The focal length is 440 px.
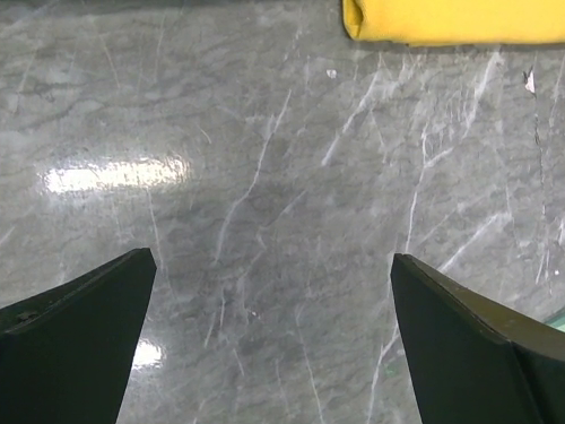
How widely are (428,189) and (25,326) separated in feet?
1.006

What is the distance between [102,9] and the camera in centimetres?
28.0

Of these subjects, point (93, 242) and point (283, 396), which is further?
point (283, 396)

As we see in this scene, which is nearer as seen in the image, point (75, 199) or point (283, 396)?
point (75, 199)

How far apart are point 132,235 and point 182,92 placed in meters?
0.100

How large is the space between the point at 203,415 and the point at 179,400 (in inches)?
0.80

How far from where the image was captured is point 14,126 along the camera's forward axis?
269mm

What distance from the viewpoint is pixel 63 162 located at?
277 millimetres

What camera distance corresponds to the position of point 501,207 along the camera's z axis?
35.8cm

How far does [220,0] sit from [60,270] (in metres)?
0.206

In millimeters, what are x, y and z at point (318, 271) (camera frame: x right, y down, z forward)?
(26, 43, 320)

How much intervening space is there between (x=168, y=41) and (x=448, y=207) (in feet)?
0.782

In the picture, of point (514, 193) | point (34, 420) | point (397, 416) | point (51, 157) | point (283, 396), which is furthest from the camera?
point (514, 193)

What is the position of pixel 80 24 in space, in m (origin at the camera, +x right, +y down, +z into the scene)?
(-0.127, -0.118, 0.277)

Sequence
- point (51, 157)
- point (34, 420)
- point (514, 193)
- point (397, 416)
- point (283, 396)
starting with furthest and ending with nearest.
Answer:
point (514, 193)
point (397, 416)
point (283, 396)
point (51, 157)
point (34, 420)

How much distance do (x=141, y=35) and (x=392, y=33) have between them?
0.167m

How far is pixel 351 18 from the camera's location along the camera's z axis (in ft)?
0.992

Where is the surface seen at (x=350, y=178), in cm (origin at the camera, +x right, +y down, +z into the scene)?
(5.0, -2.5, 32.5)

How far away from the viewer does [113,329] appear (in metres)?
0.118

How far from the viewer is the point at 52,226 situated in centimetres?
27.6

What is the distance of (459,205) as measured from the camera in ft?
1.141

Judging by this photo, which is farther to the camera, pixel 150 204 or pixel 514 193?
pixel 514 193

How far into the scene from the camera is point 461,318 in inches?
3.51
